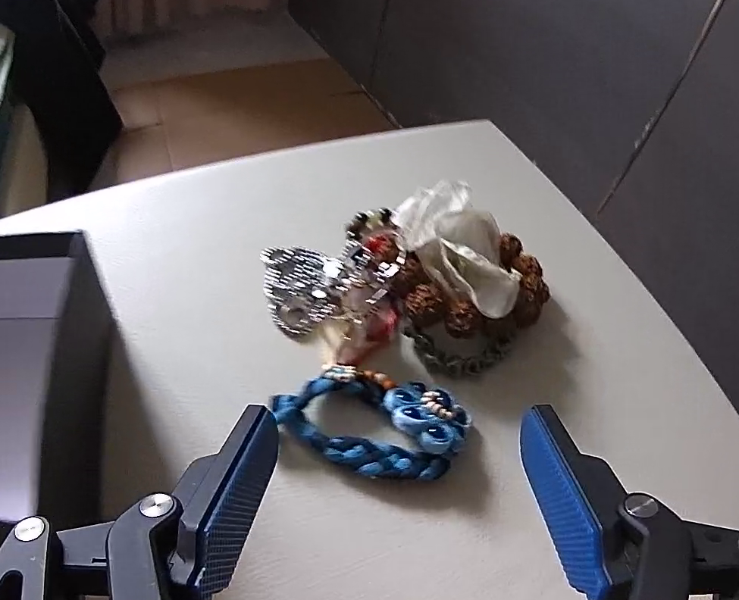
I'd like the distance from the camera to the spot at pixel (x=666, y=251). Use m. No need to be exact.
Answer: 0.58 metres
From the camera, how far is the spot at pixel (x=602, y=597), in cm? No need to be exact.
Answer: 6 centimetres
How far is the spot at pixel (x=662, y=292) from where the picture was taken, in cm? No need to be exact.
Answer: 60 centimetres
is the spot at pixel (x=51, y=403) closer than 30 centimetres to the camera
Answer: yes
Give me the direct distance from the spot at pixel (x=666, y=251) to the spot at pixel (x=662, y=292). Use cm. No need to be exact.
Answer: 6 centimetres
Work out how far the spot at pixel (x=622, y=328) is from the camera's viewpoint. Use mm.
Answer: 250 millimetres
